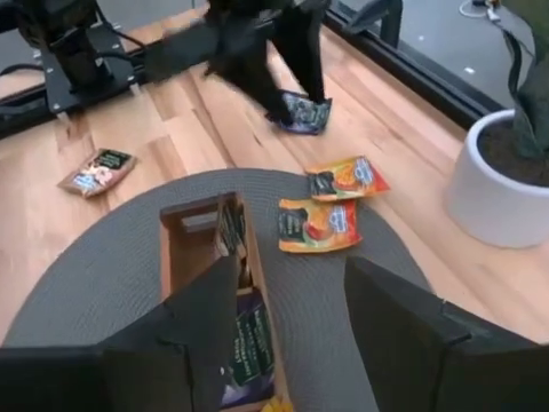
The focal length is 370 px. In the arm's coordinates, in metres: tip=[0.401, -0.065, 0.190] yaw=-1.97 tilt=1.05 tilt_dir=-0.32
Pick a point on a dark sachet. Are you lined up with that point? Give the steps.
Dark sachet: at (304, 111)
Going straight down, the gripper lands at: (315, 411)
Error right in the image ≈ 0.018 m (measured parallel to the ground, though from here the point appears left of the landing spot)
Error up in the image ≈ 0.325 m
Image right, in the arm's axes = (cos(yaw), sin(yaw)) = (cos(-1.97), sin(-1.97)) = (-0.389, -0.921)
Image up, in the arm's axes = (-sin(yaw), cos(yaw)) = (0.921, -0.389)
Move = error right * image right + error up * image up = 0.018 * (-0.389, -0.921) + 0.325 * (0.921, -0.389) = (0.292, -0.143) m
Goal = tip + move = (0.401, -0.065) + (0.292, -0.143) = (0.693, -0.208) m
Distance to move = sqrt(0.292^2 + (-0.143)^2) = 0.325 m
Lined up (within 0.02 m)? 0.325 >= 0.02, so no
